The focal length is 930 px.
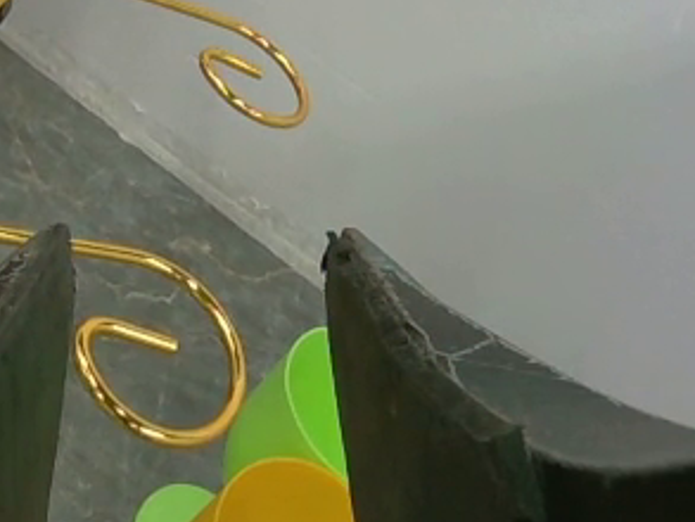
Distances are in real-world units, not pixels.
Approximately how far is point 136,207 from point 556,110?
296 mm

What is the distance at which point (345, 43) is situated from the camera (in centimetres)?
61.7

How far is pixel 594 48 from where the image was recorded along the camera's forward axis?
580 mm

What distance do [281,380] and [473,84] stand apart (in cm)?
27.9

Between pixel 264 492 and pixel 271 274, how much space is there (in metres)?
0.33

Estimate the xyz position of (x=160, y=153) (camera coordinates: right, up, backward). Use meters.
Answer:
(-0.144, 0.082, -0.700)

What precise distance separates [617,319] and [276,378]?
1.145 feet

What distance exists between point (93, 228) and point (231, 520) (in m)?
0.29

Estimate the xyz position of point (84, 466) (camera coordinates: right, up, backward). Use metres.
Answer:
(-0.148, -0.115, -0.520)

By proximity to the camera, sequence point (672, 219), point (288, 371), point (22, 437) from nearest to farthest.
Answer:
point (22, 437) < point (288, 371) < point (672, 219)

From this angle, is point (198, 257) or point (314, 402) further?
point (198, 257)

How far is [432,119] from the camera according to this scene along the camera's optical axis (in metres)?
0.63

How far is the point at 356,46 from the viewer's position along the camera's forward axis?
615 mm

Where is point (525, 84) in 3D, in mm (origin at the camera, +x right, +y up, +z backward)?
(112, 113, -603)

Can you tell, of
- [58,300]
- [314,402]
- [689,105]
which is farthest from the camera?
[689,105]

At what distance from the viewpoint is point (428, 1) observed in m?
0.59

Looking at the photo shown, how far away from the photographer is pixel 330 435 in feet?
1.60

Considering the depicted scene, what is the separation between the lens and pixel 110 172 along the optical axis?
26.29 inches

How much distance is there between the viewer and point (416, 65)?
61.3 cm

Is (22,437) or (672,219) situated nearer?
(22,437)

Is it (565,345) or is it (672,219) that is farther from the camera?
(565,345)

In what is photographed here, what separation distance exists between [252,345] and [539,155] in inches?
9.13

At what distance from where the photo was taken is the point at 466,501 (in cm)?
7.2
